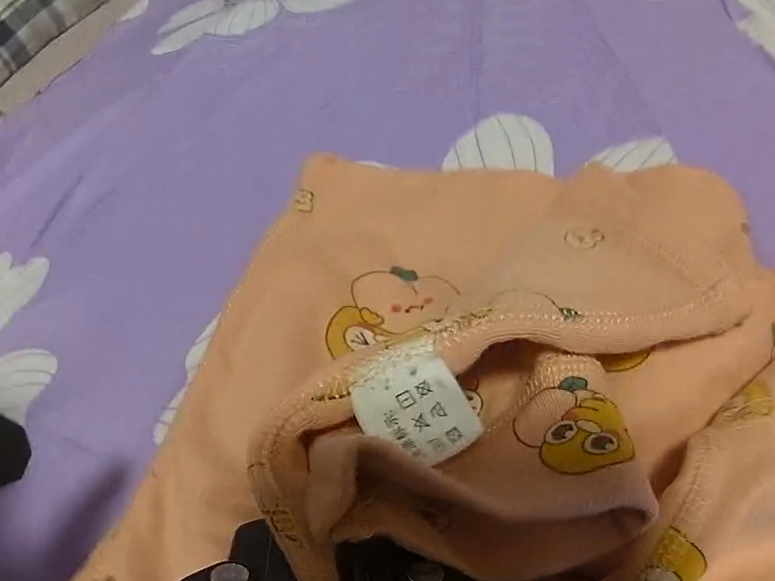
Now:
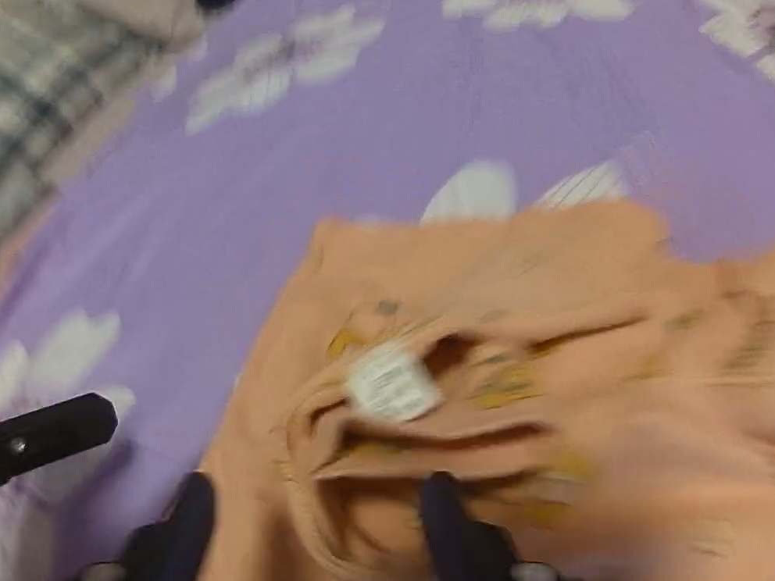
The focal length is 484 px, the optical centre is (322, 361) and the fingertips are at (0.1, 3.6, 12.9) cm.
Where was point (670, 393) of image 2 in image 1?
out of view
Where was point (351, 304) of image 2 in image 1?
[352, 267]
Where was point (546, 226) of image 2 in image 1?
[608, 188]
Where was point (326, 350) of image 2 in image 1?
[323, 335]
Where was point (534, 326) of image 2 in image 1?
[621, 331]
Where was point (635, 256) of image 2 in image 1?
[721, 239]
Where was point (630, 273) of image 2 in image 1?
[720, 261]
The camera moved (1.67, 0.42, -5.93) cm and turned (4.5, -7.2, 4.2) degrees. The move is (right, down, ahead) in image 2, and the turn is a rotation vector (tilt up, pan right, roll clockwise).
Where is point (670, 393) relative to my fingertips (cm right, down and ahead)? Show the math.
In image 1: out of view, so can't triangulate
Depth by eye ≈ 11.9 cm
Right of the camera ≈ 10.6 cm
Down from the camera ≈ 1.0 cm
Offset = (right, down, depth) - fingertips = (10.6, 1.0, 11.9) - (0.1, 3.6, 12.9) = (10.5, -2.6, -1.0) cm
Between the fingers? no
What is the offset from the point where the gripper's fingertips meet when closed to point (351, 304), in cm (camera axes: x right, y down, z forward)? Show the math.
In image 1: (352, 267)
Lens distortion: small
Without the rotation = (352, 267) rotated by (-4.5, 7.2, -4.2) degrees = (407, 301)
Parallax in x = 407 - 351 = 56 px
Pixels from centre = 407 - 322 = 85 px
Depth = (focal length · move right - pixels from centre · move ahead) / parallax = (484 · 1.67 - 85 · (-5.93)) / 56 = (808.28 - (-504.05)) / 56 = 1312.33 / 56 = 23.4 cm
Right of the camera = (x - centre x) · depth / focal length = (351 - 322) · 23.4 / 484 = 1.4 cm
Down from the camera = (y - centre y) · depth / focal length = (304 - 361) · 23.4 / 484 = -2.8 cm
Offset = (right, down, depth) - fingertips = (1.4, -2.8, 23.4) - (0.1, 3.6, 12.9) = (1.3, -6.4, 10.5) cm
Between the fingers? no
